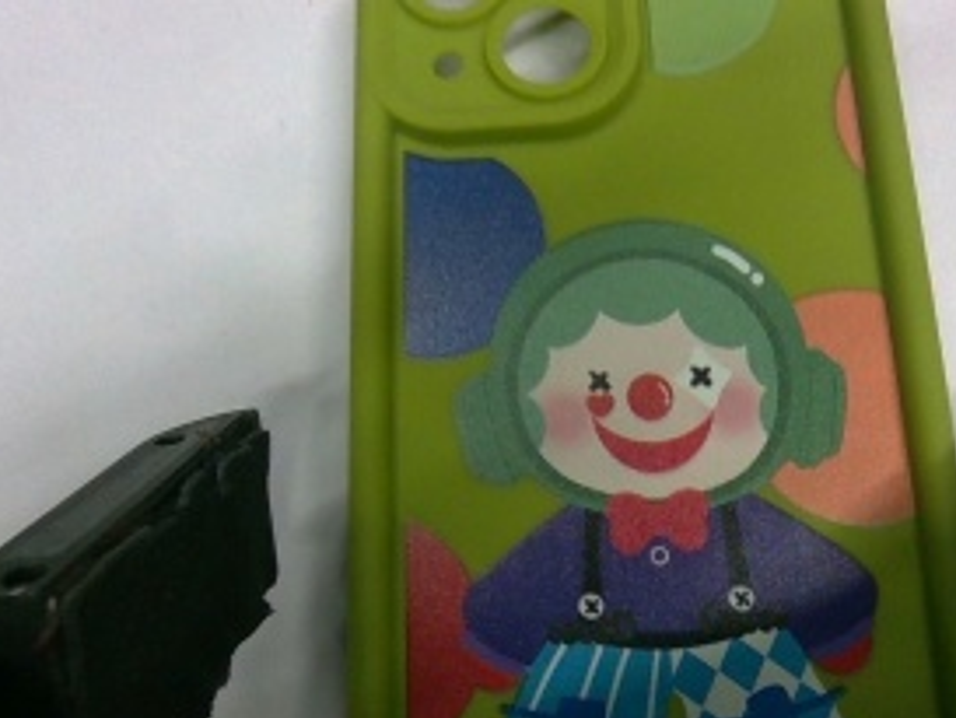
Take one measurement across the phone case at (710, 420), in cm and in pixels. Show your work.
Real size ≈ 7.5 cm
Edge pixels: (355, 420), (947, 420)
Size in the image = 947 - 355 = 592 px
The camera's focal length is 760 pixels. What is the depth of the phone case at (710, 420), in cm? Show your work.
Depth = focal length * real size / size in the image = 760 * 7.5 / 592 = 9.6 cm
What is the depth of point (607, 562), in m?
0.093
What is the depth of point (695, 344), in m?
0.097
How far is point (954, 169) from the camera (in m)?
0.112
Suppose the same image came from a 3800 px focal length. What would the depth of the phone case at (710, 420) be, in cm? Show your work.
Depth = focal length * real size / size in the image = 3800 * 7.5 / 592 = 48.1 cm
